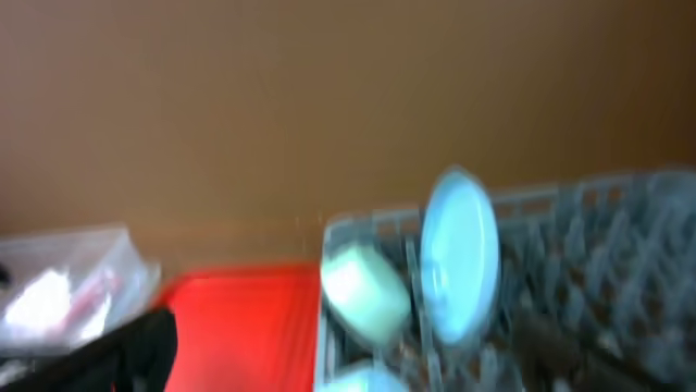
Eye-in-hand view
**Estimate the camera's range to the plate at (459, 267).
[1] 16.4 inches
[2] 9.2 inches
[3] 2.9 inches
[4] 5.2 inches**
[1]

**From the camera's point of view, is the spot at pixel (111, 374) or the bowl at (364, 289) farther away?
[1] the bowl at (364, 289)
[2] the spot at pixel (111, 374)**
[1]

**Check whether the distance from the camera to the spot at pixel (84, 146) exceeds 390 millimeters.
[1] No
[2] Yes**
[2]

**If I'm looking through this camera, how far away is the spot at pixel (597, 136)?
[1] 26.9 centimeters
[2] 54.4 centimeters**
[2]

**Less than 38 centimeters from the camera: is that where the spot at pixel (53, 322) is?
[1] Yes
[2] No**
[2]

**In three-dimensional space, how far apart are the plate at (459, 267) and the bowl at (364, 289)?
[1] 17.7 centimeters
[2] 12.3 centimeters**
[2]

